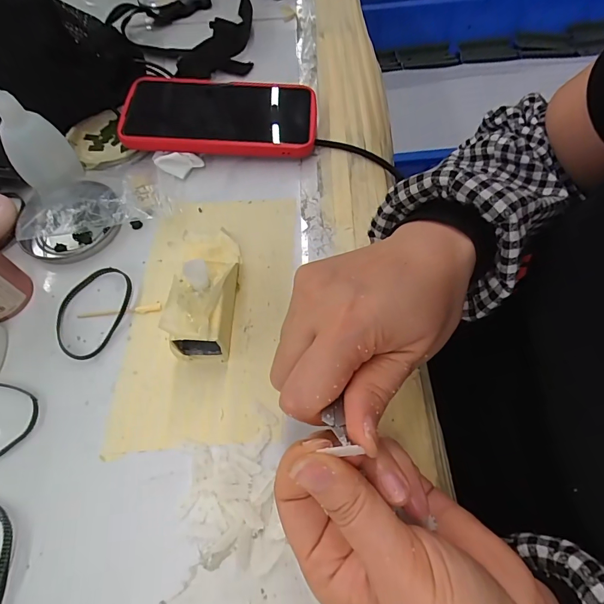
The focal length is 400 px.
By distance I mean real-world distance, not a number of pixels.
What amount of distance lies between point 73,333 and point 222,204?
0.149 metres

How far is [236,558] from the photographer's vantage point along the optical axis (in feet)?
0.683

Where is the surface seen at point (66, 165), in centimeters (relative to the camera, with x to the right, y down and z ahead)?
(-19.6, -11.4, 33.1)

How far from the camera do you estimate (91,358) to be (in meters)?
0.266

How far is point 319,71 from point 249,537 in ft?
1.361

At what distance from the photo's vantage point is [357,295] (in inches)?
6.80

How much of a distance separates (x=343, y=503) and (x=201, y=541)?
4.19 inches

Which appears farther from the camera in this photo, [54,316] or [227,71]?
[227,71]

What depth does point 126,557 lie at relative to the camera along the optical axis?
0.211m

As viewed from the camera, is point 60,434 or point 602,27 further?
point 602,27

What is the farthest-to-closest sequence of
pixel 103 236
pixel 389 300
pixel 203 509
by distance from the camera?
pixel 103 236
pixel 203 509
pixel 389 300

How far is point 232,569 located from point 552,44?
2.948 ft

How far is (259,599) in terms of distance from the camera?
0.200m

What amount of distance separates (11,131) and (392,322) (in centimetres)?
31.7

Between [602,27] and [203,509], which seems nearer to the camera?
[203,509]

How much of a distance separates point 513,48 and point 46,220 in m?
0.775

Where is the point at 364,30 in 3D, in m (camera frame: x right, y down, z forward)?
(0.072, -0.309, 0.452)

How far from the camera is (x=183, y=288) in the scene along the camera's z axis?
25.3 centimetres

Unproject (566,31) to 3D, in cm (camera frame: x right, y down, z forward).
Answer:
(46.9, -47.9, 70.3)

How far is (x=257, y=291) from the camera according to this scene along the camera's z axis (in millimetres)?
288

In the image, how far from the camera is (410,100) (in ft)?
2.121

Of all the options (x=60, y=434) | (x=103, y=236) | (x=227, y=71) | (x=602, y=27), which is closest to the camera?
(x=60, y=434)

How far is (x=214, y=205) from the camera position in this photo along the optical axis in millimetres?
331
